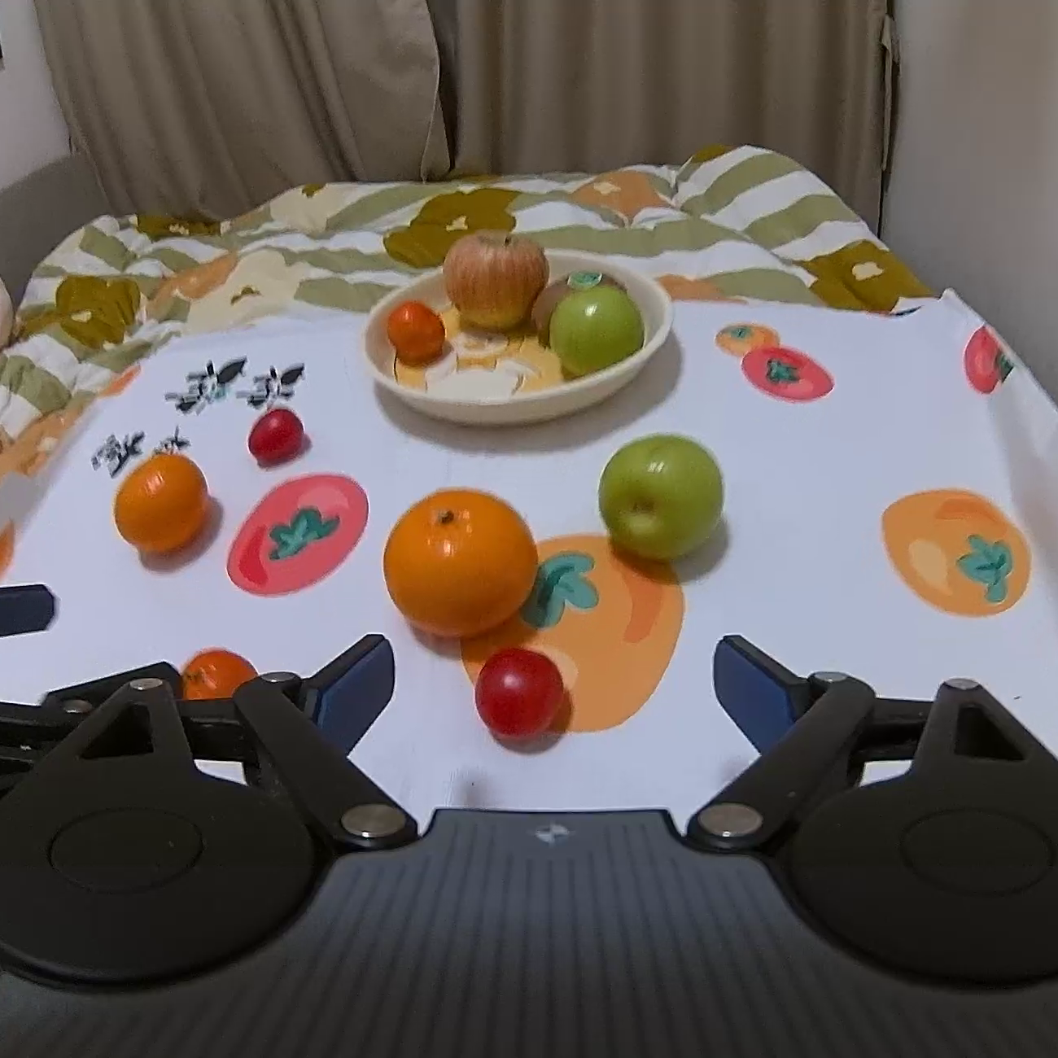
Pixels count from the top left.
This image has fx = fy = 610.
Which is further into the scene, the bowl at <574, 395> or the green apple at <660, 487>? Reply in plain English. Between the bowl at <574, 395> and the green apple at <660, 487>, the one lying at greater depth is the bowl.
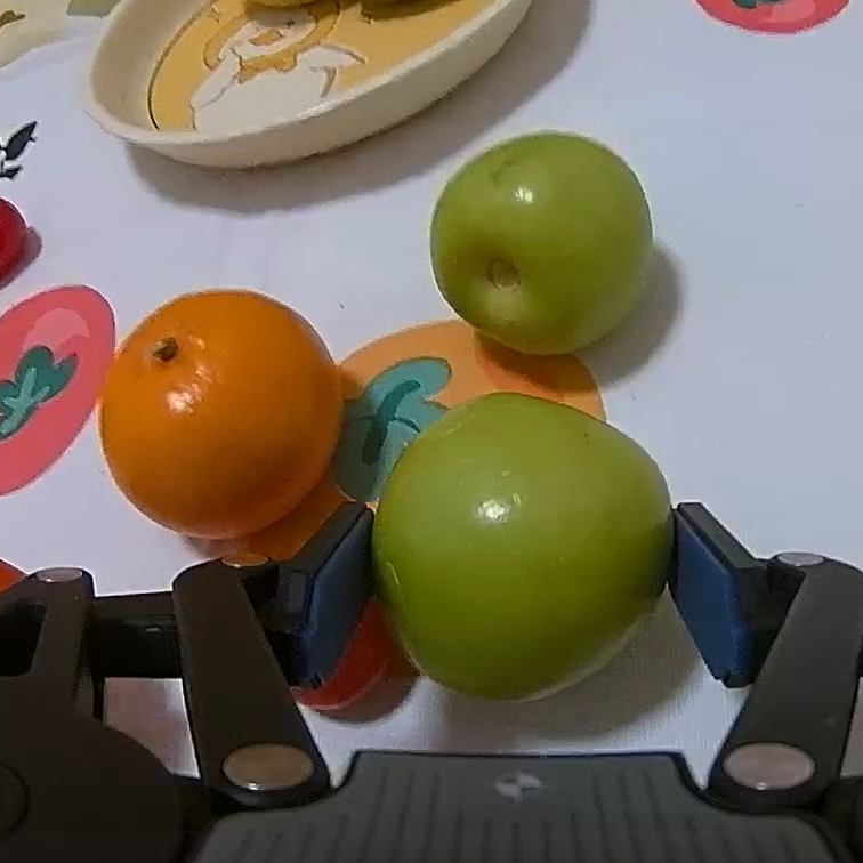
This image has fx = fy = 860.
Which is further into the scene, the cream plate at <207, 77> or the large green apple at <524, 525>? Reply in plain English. Between the cream plate at <207, 77> and the large green apple at <524, 525>, the one lying at greater depth is the cream plate.
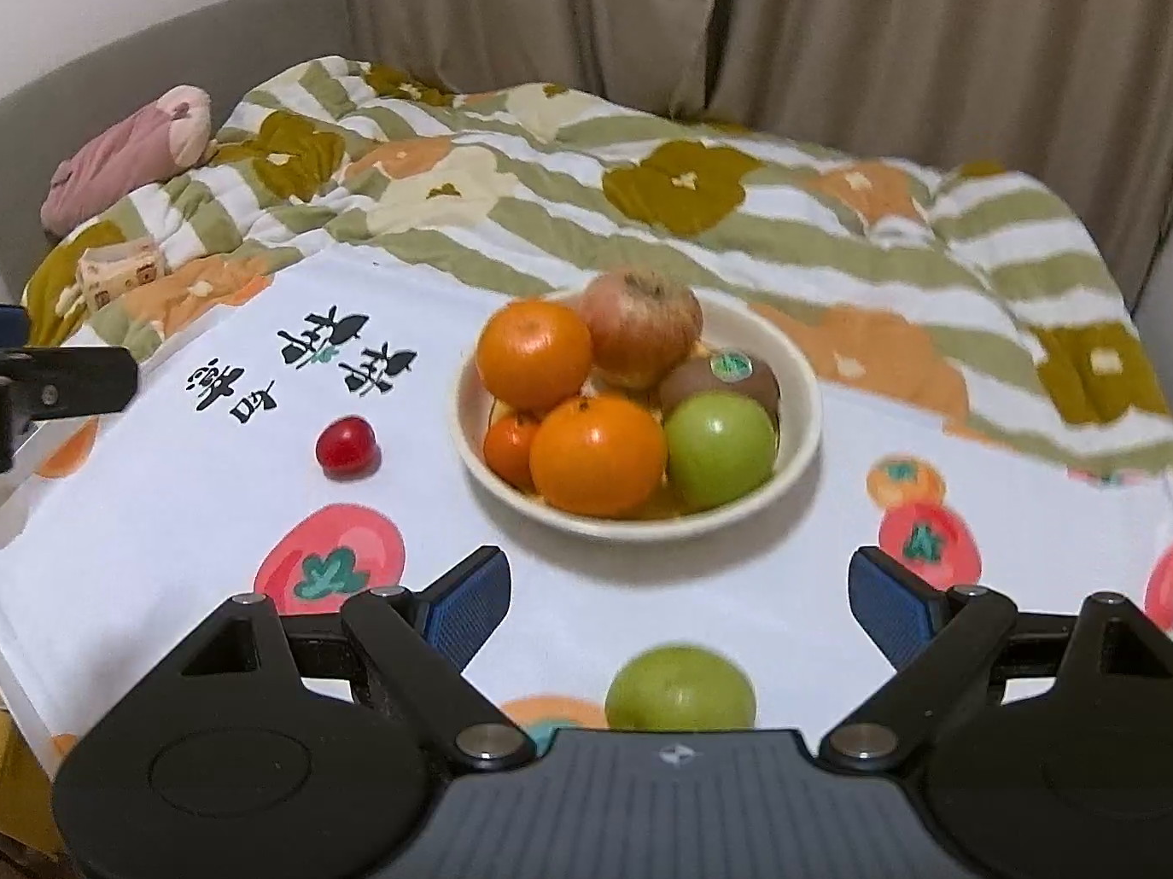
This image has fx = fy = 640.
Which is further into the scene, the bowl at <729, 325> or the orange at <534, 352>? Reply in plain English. Between the bowl at <729, 325> and the orange at <534, 352>, the one lying at greater depth is the bowl.
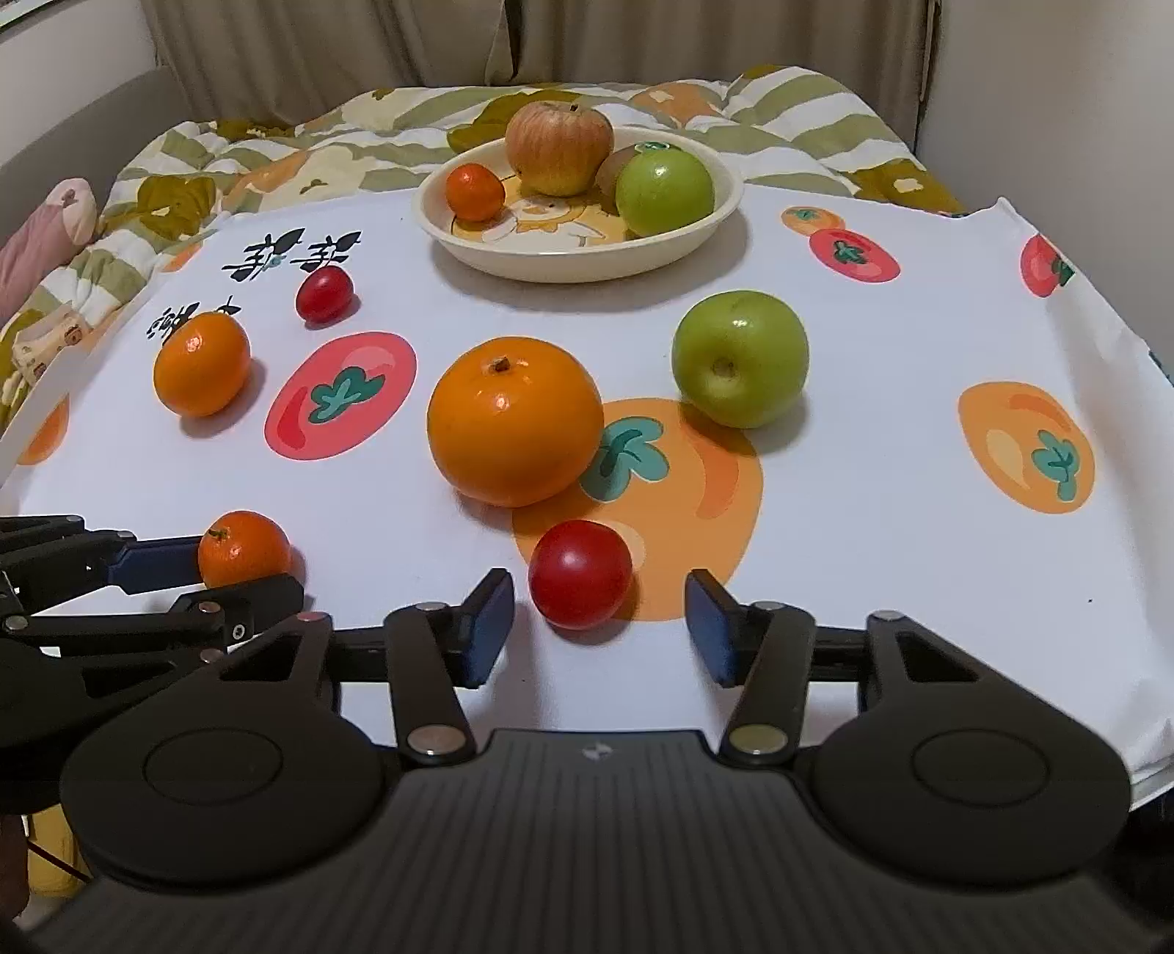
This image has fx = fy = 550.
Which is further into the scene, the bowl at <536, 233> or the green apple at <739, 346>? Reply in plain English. Between the bowl at <536, 233> and the green apple at <739, 346>, the one lying at greater depth is the bowl.
